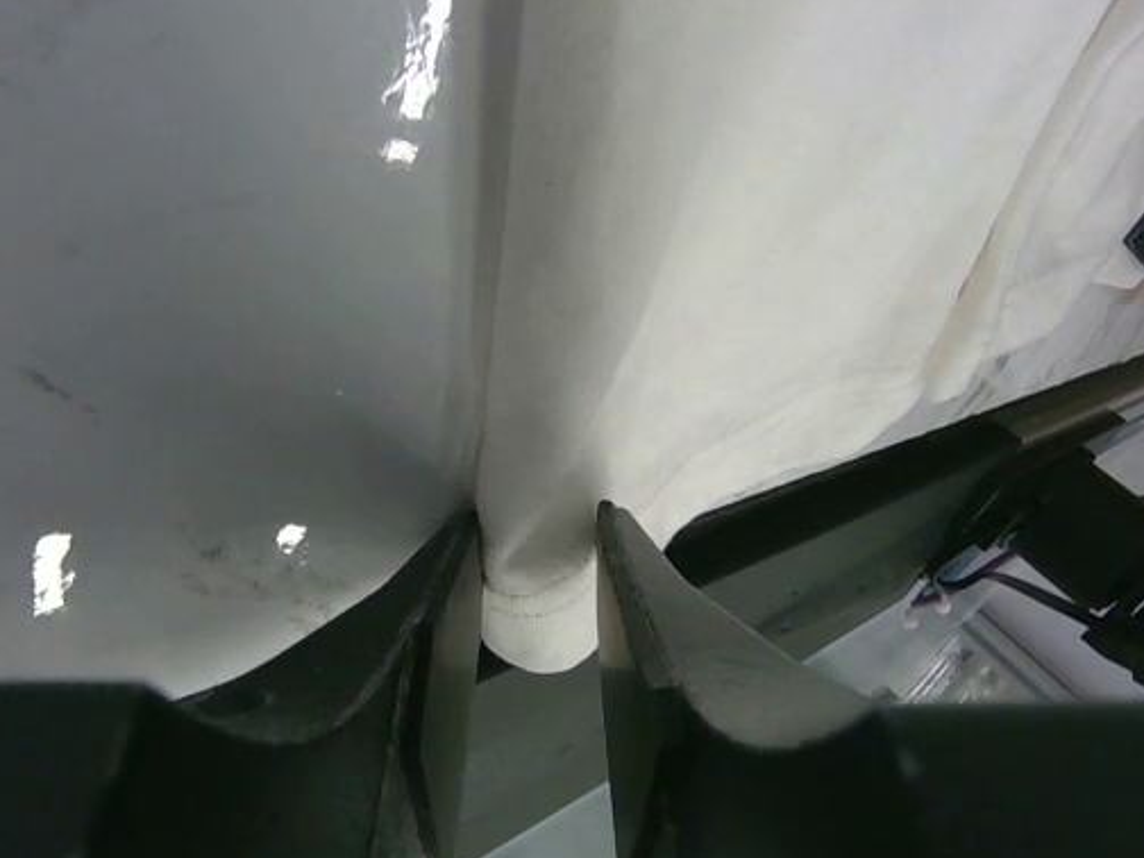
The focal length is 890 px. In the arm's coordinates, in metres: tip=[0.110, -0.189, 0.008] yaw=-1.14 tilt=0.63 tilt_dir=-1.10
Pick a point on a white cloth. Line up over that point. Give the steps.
White cloth: pixel (847, 116)
Going straight down, the gripper lands at: (529, 527)
Gap right in the image ≈ 0.066 m
Gap up in the image ≈ 0.050 m
Image right, in the arm's axes = (cos(yaw), sin(yaw)) = (cos(-1.14), sin(-1.14)) = (0.418, -0.909)
Image up, in the arm's axes = (-sin(yaw), cos(yaw)) = (0.909, 0.418)
Move = gap right × image right + gap up × image up = 0.066 × (0.418, -0.909) + 0.050 × (0.909, 0.418) = (0.073, -0.039) m
Target = tip + move = (0.110, -0.189) + (0.073, -0.039) = (0.183, -0.228) m
Distance to move = √(0.073² + (-0.039)²) = 0.083 m
Lined up to begin with (within 0.02 m)? 0.083 ≥ 0.02, so no
